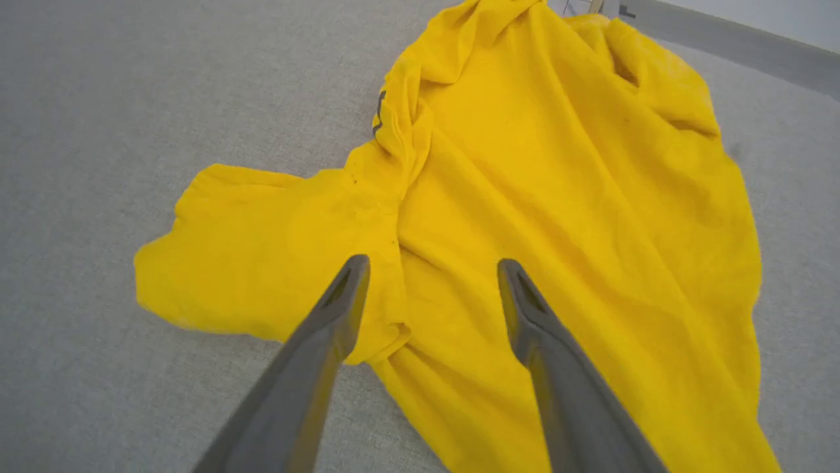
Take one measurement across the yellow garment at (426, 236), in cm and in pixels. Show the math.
Actual span ≈ 33.7 cm
Edge pixels: (160, 238), (755, 235)
Apparent span = √((755 − 160)² + (238 − 235)²) = 595 px
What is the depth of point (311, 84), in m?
0.240
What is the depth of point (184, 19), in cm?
27.5
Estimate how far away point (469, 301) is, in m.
0.176
